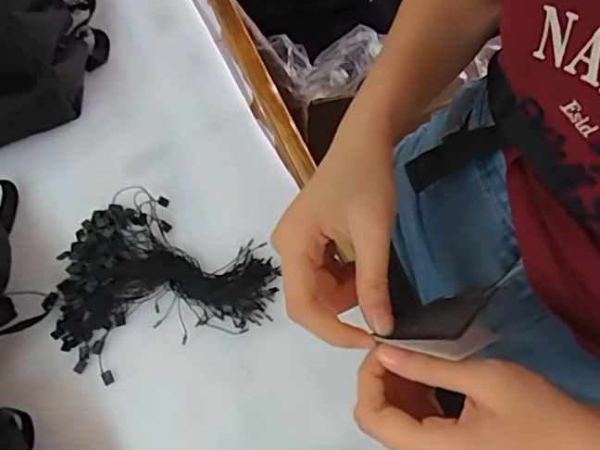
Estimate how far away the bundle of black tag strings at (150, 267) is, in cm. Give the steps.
Edge pixels: (42, 304), (259, 248)
Real span: about 18.2 cm
Span in the image = sqrt((259 - 42)^2 + (304 - 248)^2) = 224 px
Focal length: about 540 px
Distance from the camera = focal length * real span / span in the image = 540 * 18.2 / 224 = 43.9 cm
